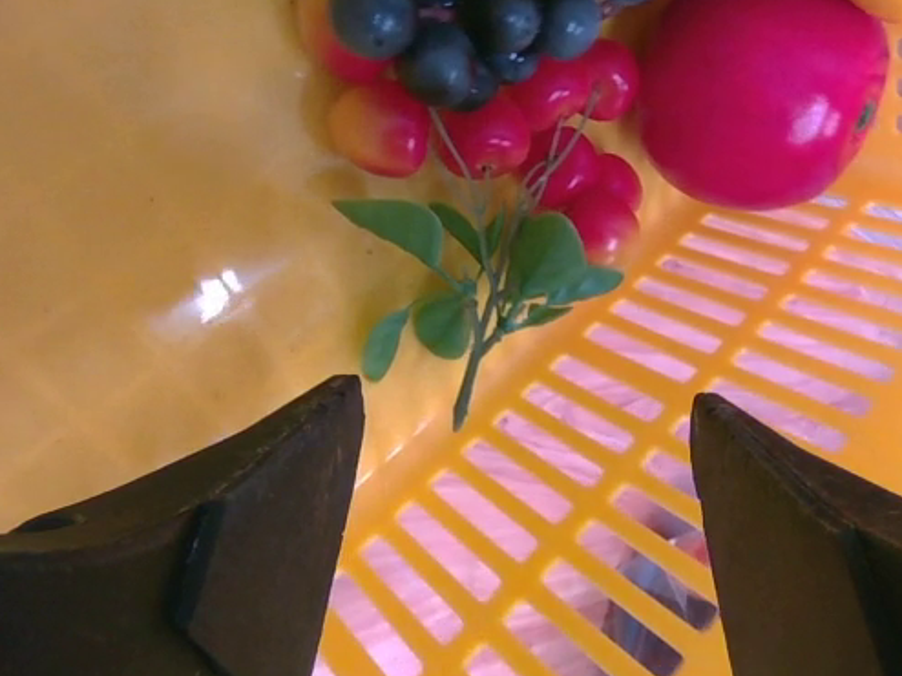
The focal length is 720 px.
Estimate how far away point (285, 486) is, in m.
0.103
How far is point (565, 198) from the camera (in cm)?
21.6
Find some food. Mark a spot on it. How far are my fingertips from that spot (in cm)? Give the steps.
Where the fingertips would meet: pixel (522, 396), depth ≈ 14.9 cm
Food: pixel (764, 64), depth ≈ 20.3 cm
Forward = object depth − fingertip depth = 20.3 − 14.9 = 5.4 cm
Right of the fingertips ≈ 6.9 cm
Down from the fingertips ≈ -8.8 cm
Straight-line distance = √(forward² + right² + down²) = √(5.4² + 6.9² + (-8.8)²) = 12.4 cm
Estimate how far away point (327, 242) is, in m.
0.190
